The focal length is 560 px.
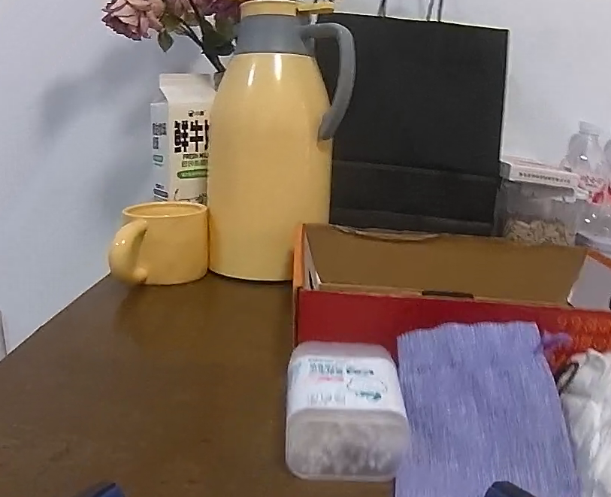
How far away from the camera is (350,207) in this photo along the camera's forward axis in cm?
74.5

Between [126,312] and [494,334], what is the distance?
0.342 meters

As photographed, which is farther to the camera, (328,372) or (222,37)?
(222,37)

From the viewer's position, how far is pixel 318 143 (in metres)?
0.603

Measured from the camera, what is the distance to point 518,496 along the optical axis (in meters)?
0.118

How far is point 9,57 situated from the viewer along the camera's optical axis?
84.0 centimetres

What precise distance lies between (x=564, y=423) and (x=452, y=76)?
534mm

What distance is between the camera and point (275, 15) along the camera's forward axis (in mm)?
581

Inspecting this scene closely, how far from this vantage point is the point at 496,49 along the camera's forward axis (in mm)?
676

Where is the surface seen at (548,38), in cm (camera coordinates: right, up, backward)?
(36.8, 33.9, -77.3)

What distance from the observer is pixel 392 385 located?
300 millimetres

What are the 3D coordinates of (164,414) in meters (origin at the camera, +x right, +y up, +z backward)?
(-0.090, -0.103, -0.337)

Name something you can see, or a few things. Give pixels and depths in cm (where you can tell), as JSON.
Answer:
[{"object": "red cardboard box", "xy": [467, 316], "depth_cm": 35.8}, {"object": "purple knit pouch", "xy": [482, 418], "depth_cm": 29.6}, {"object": "white bag", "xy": [609, 418], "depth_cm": 25.9}, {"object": "clear plastic tub", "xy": [346, 410]}, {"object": "black paper bag", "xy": [418, 125], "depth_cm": 72.0}, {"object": "yellow thermos", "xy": [271, 147], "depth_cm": 58.7}]

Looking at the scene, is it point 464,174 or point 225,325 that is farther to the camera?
point 464,174

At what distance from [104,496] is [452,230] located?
26.42 inches

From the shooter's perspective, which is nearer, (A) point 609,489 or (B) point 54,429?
(A) point 609,489

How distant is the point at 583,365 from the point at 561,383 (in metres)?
0.019

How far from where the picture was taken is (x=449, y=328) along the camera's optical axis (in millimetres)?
335
